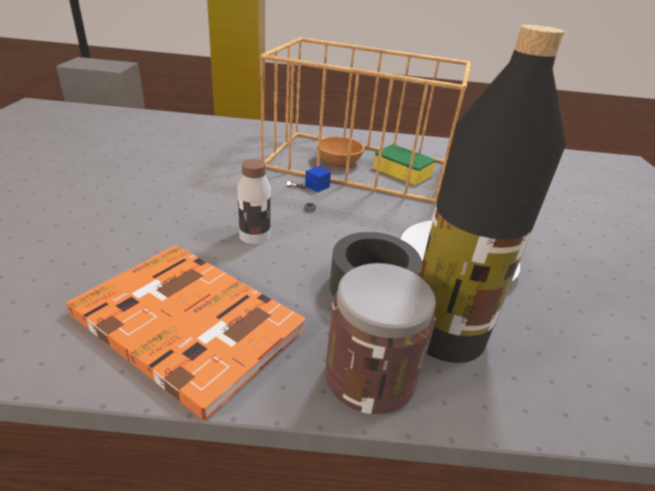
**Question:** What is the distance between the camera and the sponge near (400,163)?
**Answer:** 804 mm

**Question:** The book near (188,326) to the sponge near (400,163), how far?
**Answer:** 497 mm

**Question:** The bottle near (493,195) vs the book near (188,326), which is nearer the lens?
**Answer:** the bottle

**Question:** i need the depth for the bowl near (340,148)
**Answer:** 881 mm

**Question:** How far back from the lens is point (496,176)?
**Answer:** 350 mm

